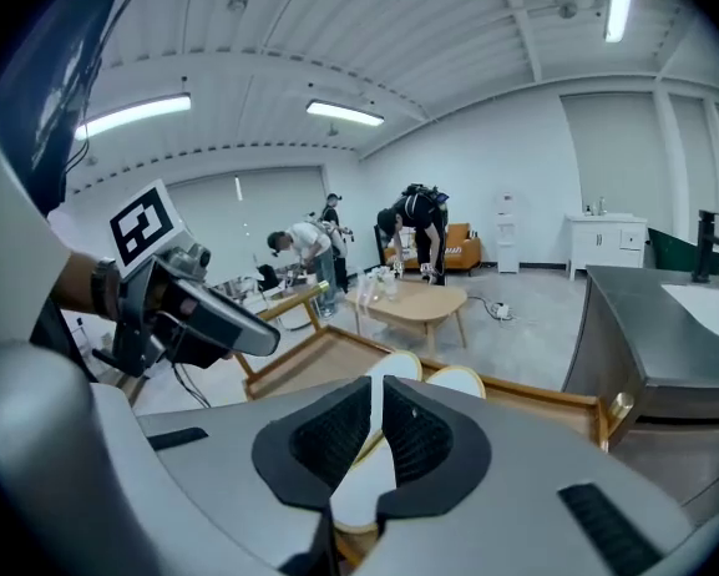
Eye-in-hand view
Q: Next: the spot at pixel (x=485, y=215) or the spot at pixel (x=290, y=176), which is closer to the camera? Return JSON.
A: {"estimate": "spot at pixel (x=485, y=215)"}
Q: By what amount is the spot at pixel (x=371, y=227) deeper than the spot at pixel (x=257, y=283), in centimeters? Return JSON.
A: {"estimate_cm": 134}
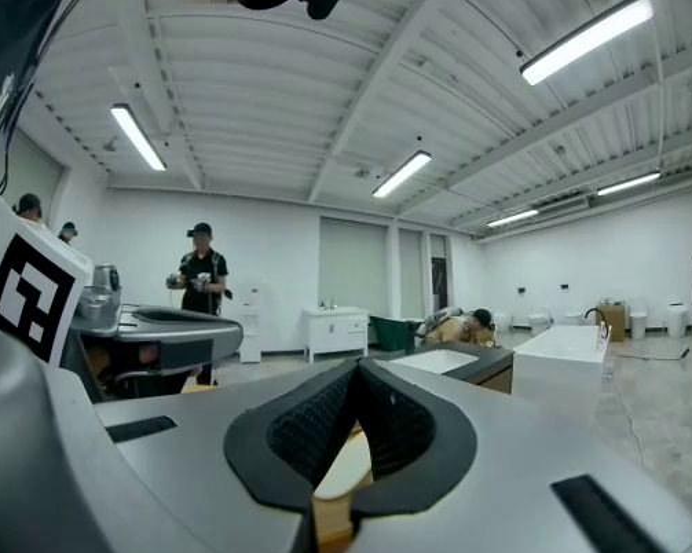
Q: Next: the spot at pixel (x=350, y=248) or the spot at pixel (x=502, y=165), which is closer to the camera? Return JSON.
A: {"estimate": "spot at pixel (x=502, y=165)"}
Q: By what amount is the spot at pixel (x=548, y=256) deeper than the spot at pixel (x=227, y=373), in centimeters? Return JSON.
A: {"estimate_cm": 101}
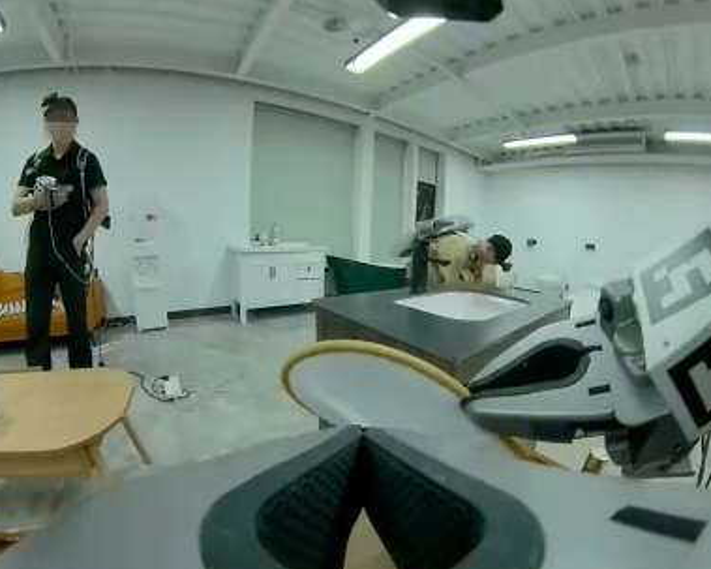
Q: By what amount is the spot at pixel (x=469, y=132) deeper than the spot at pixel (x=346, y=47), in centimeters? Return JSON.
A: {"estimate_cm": 171}
